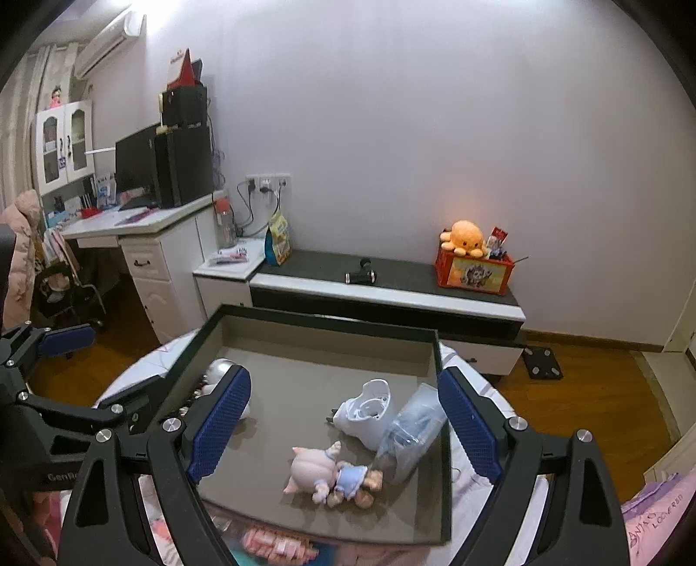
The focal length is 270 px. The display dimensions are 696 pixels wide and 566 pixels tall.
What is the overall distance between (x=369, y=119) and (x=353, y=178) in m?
0.285

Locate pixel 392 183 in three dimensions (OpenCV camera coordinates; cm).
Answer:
(22.2, -50.7, 109.6)

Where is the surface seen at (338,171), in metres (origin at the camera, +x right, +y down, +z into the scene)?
(-0.017, -0.571, 1.109)

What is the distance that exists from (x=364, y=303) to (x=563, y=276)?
115.6 cm

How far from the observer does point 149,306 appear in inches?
42.02

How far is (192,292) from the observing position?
43.91 inches

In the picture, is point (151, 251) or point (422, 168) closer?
point (151, 251)

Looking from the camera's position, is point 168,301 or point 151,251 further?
point 168,301

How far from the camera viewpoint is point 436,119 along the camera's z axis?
895mm

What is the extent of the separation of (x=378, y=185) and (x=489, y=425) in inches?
46.42

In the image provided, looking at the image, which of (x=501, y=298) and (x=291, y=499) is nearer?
(x=291, y=499)

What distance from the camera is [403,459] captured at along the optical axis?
17.1 cm

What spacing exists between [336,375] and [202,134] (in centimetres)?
127.4

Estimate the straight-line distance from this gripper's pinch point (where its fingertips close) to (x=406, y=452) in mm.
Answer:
93

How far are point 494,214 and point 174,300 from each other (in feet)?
4.913

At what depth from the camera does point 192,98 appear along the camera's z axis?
811 millimetres

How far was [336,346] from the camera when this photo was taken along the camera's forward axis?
32.6 centimetres

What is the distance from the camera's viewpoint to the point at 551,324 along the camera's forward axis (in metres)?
1.279

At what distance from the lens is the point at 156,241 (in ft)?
2.776

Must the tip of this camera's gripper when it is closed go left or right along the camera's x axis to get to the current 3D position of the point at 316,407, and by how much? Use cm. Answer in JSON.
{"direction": "left", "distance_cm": 2.9}

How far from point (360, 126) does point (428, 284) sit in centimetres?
74.6

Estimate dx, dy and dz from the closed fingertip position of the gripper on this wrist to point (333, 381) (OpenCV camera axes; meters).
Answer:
(-0.011, 0.059, 0.171)

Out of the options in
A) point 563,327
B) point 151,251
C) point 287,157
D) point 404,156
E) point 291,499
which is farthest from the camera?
point 563,327

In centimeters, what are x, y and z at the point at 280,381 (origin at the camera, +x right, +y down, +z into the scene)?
(-7.2, 9.6, 29.7)

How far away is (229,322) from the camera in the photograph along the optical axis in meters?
0.336

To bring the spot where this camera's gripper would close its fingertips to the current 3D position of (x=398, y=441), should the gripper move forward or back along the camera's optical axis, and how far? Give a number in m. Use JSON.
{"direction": "forward", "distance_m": 0.036}

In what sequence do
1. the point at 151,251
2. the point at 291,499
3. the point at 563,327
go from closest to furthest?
the point at 291,499, the point at 151,251, the point at 563,327
